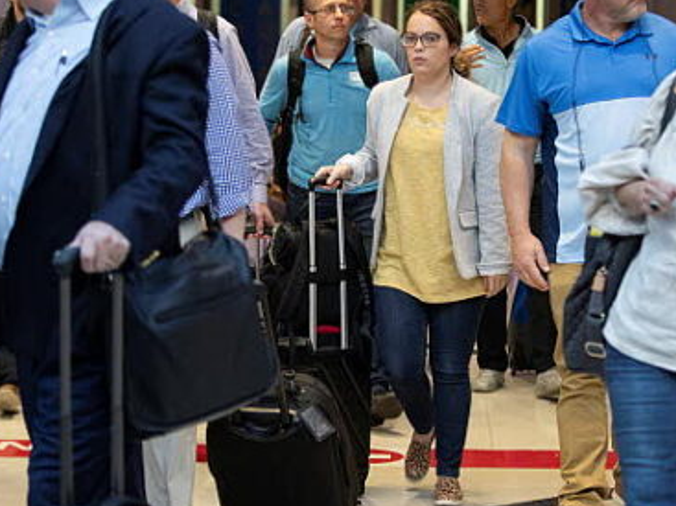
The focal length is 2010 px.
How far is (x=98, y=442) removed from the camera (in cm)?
377

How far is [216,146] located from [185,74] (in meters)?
1.31

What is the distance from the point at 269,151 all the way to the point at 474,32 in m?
1.94

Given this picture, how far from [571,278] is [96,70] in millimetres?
2441

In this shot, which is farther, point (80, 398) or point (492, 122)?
point (492, 122)

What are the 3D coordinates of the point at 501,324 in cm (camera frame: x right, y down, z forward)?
(74, 33, 913)

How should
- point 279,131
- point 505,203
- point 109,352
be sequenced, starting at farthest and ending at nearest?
point 279,131
point 505,203
point 109,352

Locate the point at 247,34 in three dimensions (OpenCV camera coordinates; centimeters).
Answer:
(-73, -178, 1638)

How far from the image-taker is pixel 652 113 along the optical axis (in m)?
4.14

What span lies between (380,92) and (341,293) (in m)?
0.80

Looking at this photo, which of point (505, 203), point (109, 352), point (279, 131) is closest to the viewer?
point (109, 352)

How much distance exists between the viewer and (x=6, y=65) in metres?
3.96

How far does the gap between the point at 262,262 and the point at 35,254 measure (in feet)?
9.51

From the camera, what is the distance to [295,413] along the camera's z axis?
18.4ft

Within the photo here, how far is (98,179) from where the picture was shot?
369 centimetres

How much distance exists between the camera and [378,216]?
22.1 feet

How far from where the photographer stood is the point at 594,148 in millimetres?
5746

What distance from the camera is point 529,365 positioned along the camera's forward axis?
30.4ft

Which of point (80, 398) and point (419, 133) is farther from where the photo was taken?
point (419, 133)

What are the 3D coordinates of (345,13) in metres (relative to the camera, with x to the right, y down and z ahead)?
(0.03, -0.92, 7.73)

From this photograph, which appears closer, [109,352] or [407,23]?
[109,352]

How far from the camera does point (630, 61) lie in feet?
19.1

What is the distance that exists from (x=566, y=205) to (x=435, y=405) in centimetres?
112
